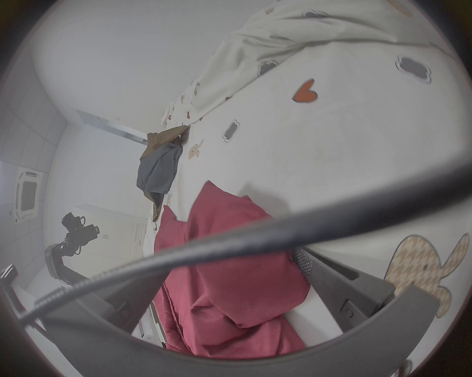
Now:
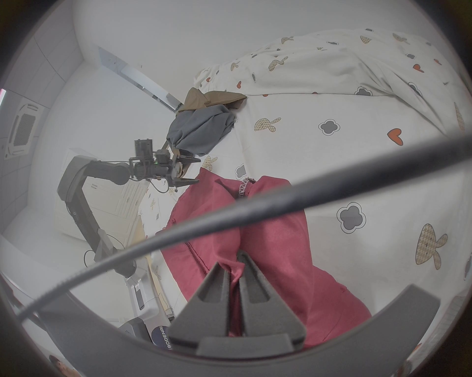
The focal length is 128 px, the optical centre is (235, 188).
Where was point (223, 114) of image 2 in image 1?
[170, 151]
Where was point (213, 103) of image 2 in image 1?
[160, 144]
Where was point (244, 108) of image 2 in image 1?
[188, 138]
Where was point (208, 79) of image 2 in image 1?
[169, 117]
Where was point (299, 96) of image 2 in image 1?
[217, 109]
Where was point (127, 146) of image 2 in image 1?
[128, 193]
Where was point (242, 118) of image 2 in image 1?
[184, 150]
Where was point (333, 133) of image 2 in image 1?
[233, 136]
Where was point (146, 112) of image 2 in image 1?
[137, 158]
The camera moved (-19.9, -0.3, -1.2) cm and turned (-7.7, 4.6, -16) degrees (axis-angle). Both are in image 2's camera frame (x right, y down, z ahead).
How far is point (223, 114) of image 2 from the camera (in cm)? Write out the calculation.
In image 1: (170, 151)
Lens distortion: too large to triangulate
Estimated depth ≈ 44.5 cm
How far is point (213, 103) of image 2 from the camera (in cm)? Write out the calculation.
In image 1: (160, 144)
Lens distortion: too large to triangulate
Estimated depth ≈ 43.1 cm
